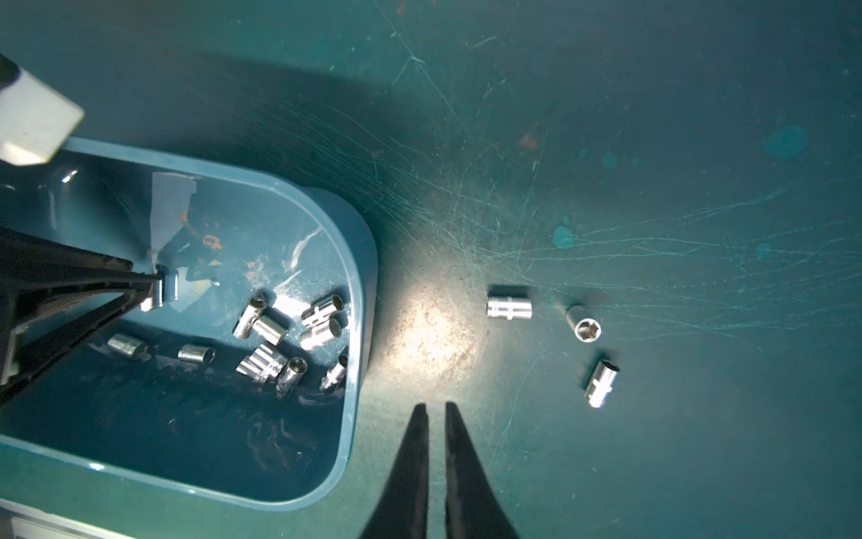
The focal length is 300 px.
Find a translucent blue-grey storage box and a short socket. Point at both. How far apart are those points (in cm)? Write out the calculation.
Translucent blue-grey storage box: pixel (160, 420), depth ≈ 19.2 cm
Short socket: pixel (324, 332), depth ≈ 19.2 cm
Offset across the image ≈ 11.8 cm
Depth offset = 19.2 - 19.2 = 0.0 cm
Straight-line distance = sqrt(offset across the image^2 + depth offset^2) = sqrt(11.8^2 + 0.0^2) = 11.8 cm
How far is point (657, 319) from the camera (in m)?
0.18
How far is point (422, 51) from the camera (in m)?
0.16
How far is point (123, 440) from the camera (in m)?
0.18
